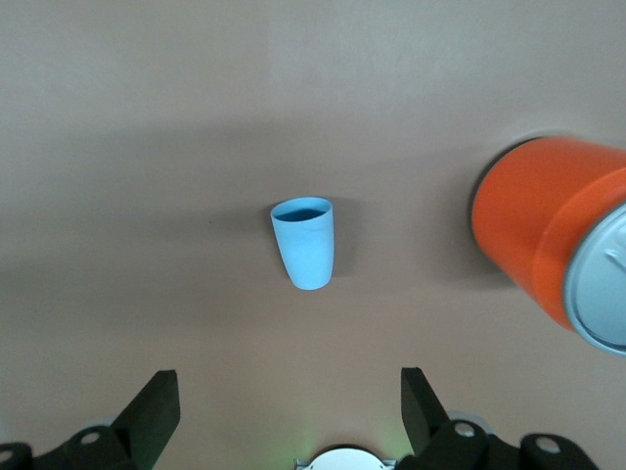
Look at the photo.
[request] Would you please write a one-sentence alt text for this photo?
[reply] A small blue cup lies on a plain pale surface, with an orange container with a light blue end to its right and dark gripper fingers at the bottom edge.
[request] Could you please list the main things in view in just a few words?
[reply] Blue cup, orange container, black gripper fingers
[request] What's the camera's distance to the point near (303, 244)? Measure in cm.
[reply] around 45.7 cm
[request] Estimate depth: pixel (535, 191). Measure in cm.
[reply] around 37.8 cm
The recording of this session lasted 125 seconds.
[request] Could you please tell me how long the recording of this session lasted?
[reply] The recording lasted 125 seconds.
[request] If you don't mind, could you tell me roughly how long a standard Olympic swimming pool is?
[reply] 50 metres
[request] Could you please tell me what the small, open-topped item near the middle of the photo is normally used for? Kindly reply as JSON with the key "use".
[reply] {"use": "holding drinks"}
